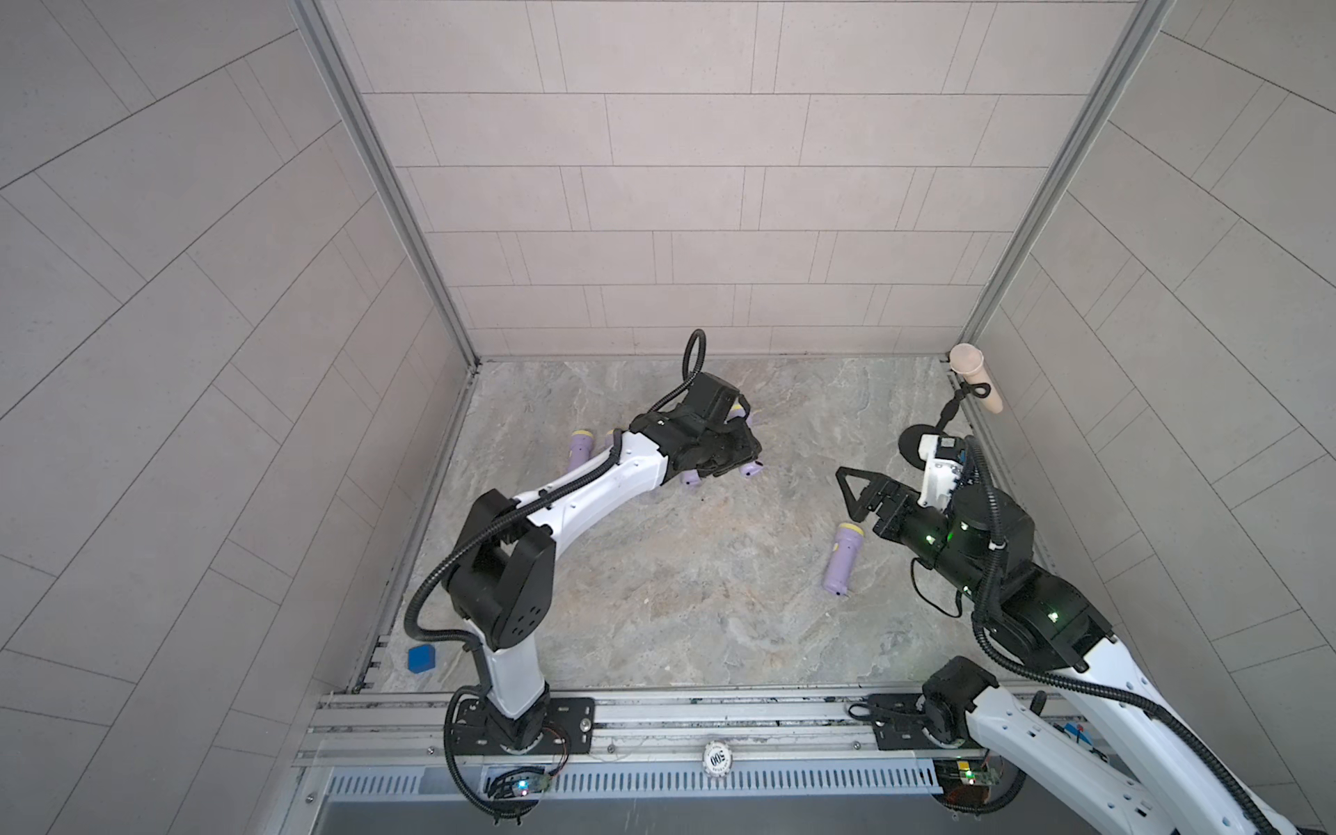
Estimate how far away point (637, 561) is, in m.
0.90
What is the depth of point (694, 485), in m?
0.98
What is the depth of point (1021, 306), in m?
1.03
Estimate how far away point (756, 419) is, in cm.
109.2
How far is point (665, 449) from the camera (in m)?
0.60
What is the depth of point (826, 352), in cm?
125.3
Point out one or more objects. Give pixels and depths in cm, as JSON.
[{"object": "beige microphone on stand", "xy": [966, 359], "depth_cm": 82.3}]
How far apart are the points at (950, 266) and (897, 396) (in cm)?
29.1
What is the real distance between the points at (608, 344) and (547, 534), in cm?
79.8
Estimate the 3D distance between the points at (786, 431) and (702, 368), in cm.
45.7
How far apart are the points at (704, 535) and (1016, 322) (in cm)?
76.5
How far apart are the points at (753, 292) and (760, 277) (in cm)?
4.1
